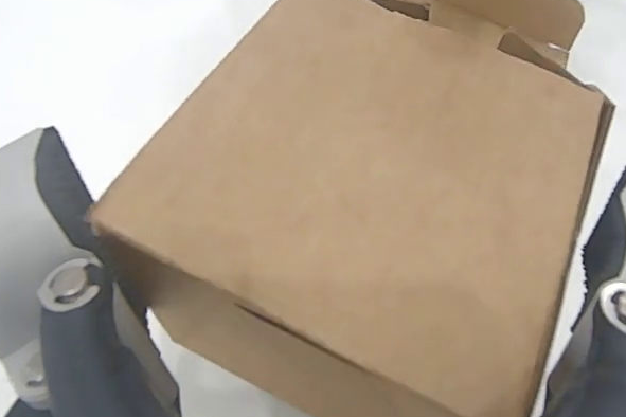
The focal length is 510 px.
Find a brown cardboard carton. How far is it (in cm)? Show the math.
Pixel: (355, 216)
Opposite edges: (205, 81), (566, 273)
Apparent span = √((566 − 205)² + (273 − 81)²) = 409 px
Real span ≈ 8.3 cm
Depth = focal length × real span ÷ apparent span = 510 × 8.3 ÷ 409 = 10.3 cm
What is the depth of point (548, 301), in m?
0.090
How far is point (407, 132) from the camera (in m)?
0.105
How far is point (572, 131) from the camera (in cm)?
10.8
